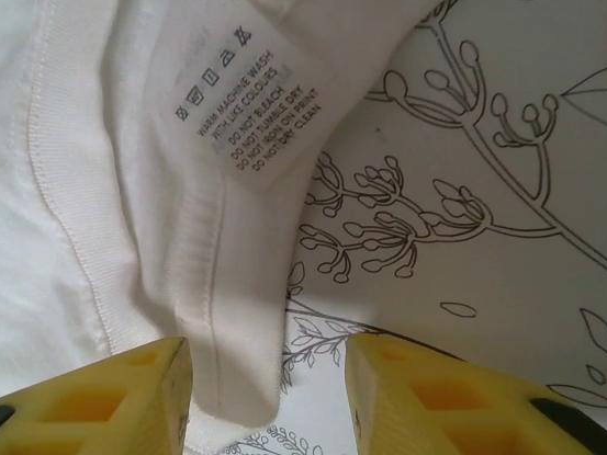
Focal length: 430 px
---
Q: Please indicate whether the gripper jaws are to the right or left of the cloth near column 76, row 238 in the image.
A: right
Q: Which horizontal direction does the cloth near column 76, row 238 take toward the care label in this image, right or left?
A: right
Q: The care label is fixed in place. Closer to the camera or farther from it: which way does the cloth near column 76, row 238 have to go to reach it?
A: closer
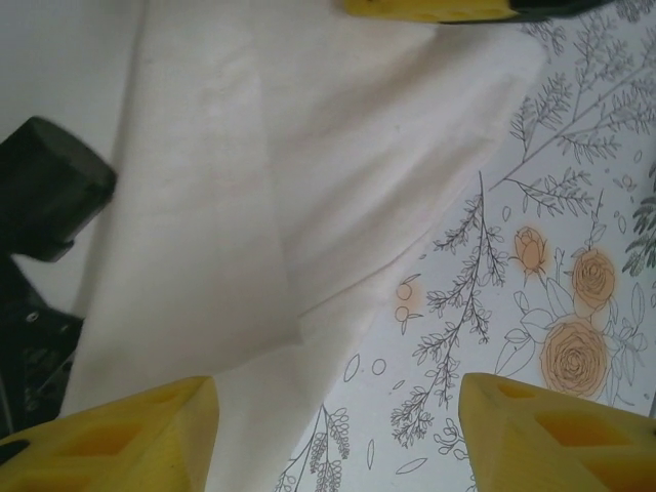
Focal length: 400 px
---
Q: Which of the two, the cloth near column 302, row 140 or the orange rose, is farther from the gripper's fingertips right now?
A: orange rose
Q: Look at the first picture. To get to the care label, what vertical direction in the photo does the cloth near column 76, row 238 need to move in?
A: up
